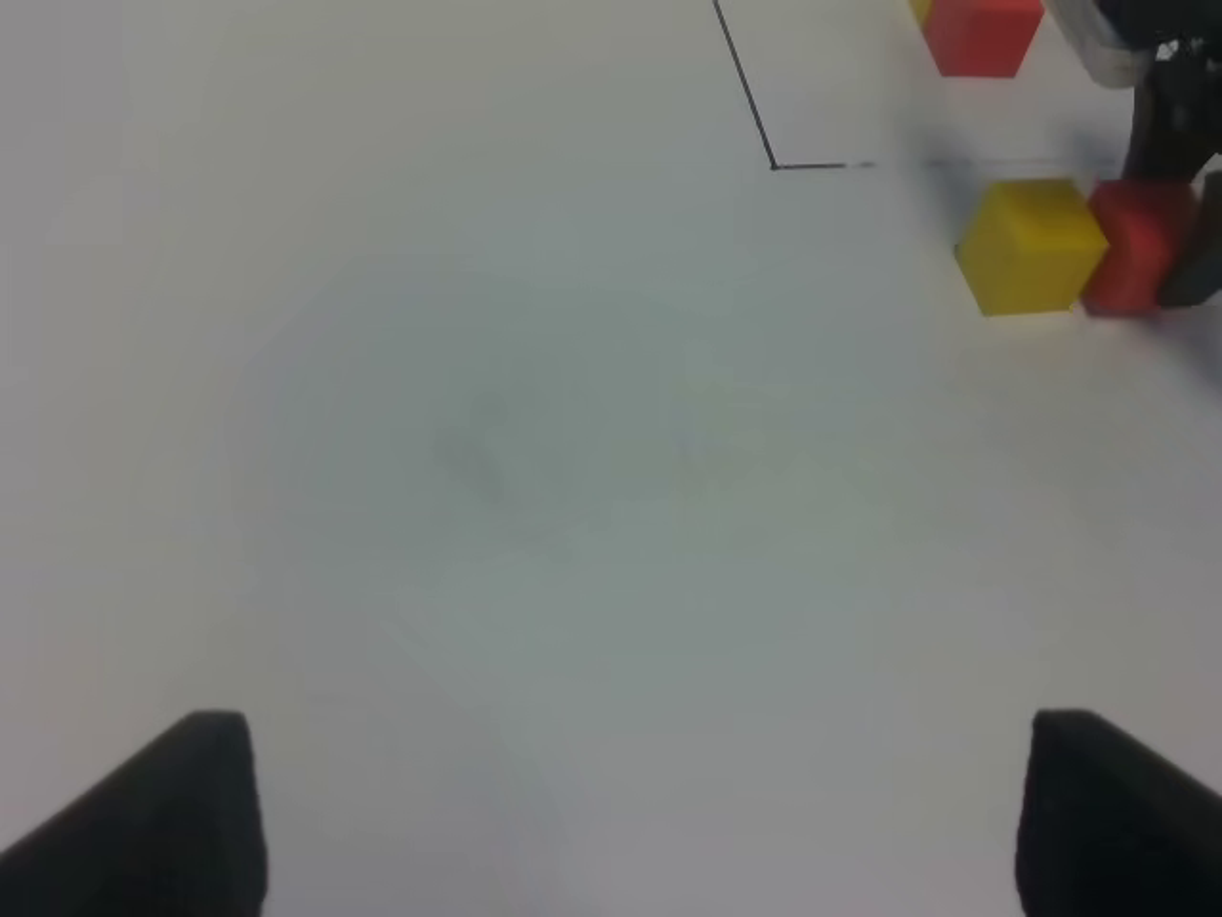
Considering only width, is the yellow cube near x=1033, y=247 too wide to pass between fingers opened to 0.04 m? -> Yes
the move from the red cube near x=1142, y=218 to the yellow cube near x=1033, y=247 in camera left/right, up/down, forward/back? -> Left by 0.043 m, down by 0.011 m and back by 0.001 m
